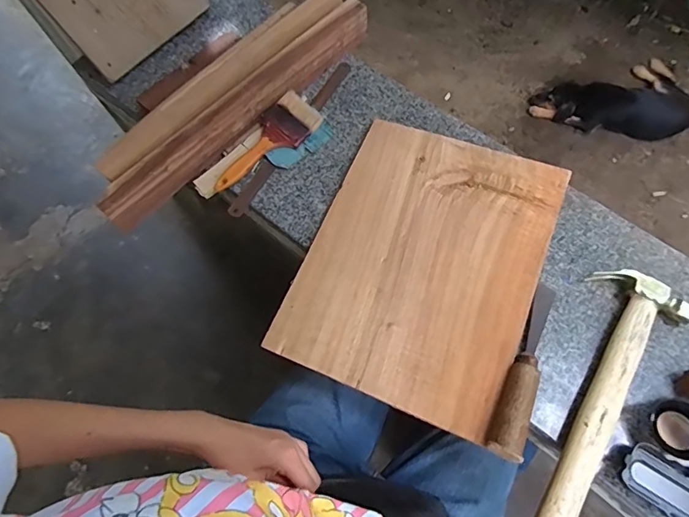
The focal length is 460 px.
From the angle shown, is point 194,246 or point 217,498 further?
point 194,246

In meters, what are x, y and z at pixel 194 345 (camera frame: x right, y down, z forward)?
(-0.381, 0.221, 1.185)

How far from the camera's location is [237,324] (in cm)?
117.2

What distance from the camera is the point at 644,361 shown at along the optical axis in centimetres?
54.0

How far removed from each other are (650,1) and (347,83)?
1.889 meters

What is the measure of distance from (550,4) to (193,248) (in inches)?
74.12

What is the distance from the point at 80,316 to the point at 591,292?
4.049 ft

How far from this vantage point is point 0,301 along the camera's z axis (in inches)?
49.74

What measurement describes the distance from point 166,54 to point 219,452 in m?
0.641

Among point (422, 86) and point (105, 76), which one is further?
point (422, 86)

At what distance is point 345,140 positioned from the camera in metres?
0.683

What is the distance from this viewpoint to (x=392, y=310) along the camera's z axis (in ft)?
1.862

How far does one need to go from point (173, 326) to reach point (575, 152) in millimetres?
1576

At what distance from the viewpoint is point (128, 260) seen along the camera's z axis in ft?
4.254

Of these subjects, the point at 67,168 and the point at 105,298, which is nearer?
the point at 105,298

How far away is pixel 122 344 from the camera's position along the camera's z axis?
1.225 meters

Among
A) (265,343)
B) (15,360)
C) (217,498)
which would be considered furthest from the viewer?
(15,360)

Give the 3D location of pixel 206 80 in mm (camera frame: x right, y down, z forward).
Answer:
(-199, -257, 672)

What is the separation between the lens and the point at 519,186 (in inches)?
24.48

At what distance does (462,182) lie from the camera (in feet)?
2.061

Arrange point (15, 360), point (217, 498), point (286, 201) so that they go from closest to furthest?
point (217, 498), point (286, 201), point (15, 360)

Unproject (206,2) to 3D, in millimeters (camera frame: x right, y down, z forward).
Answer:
(-233, -435, 790)

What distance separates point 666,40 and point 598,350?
2081mm
